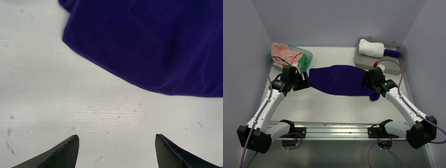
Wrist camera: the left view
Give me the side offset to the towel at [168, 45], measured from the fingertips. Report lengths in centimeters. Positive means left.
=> -9.2
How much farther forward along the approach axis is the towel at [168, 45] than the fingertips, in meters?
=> 0.237
